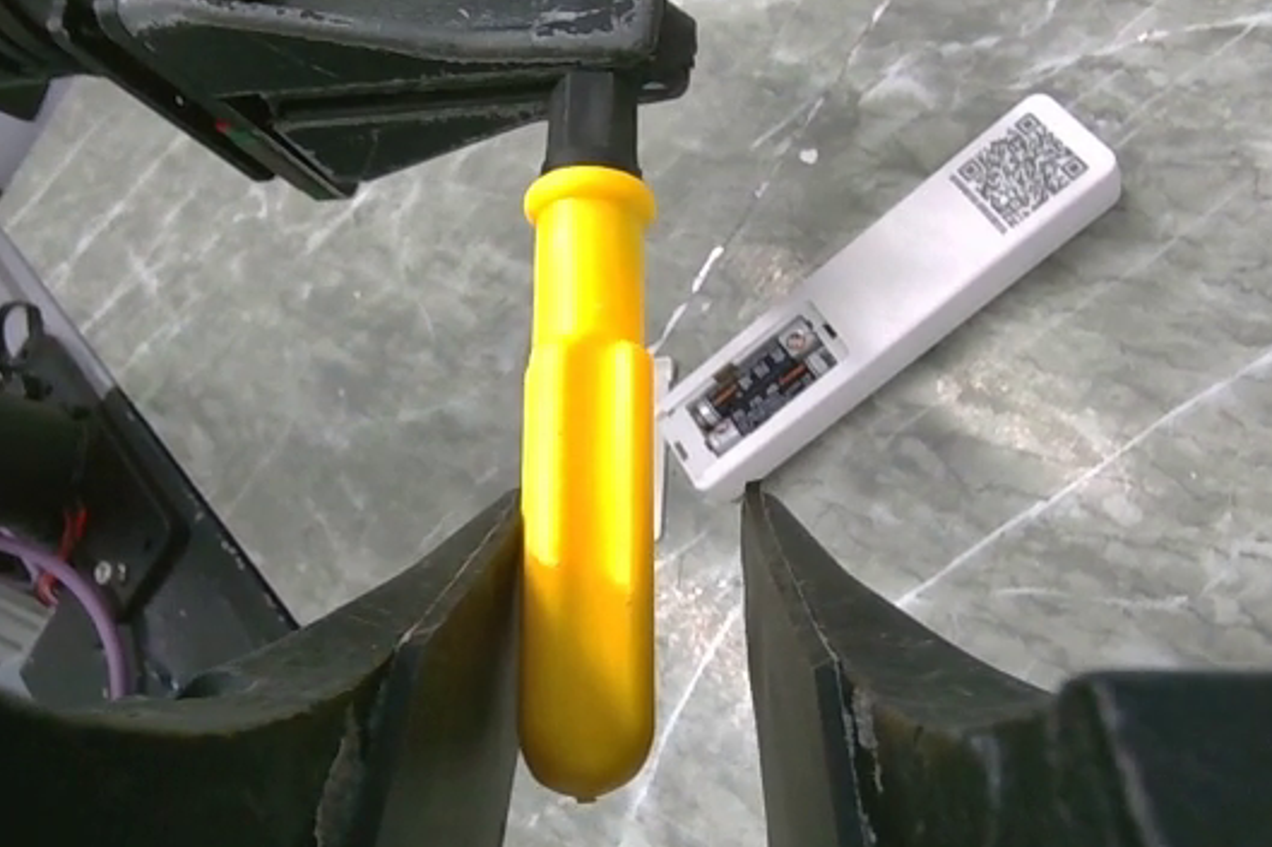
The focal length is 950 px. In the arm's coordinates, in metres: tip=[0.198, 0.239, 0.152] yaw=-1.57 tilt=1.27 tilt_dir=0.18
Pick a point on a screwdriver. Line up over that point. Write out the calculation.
Screwdriver: at (587, 451)
Spot straight below the gripper: (637, 514)
Error right in the image ≈ 0.011 m (measured in the arm's xy plane; from this camera angle, the point appears left of the landing spot)
Error up in the image ≈ 0.001 m
Image right, in the arm's axes = (cos(yaw), sin(yaw)) = (cos(-1.57), sin(-1.57)) = (0.001, -1.000)
Image up, in the arm's axes = (-sin(yaw), cos(yaw)) = (1.000, 0.001)
Move = error right × image right + error up × image up = 0.011 × (0.001, -1.000) + 0.001 × (1.000, 0.001) = (0.001, -0.011) m
New position = tip + move = (0.198, 0.239) + (0.001, -0.011) = (0.199, 0.228) m
Distance to move = √(0.001² + (-0.011)²) = 0.011 m
Lined up before moving (within 0.02 m)? 0.011 < 0.02, so yes
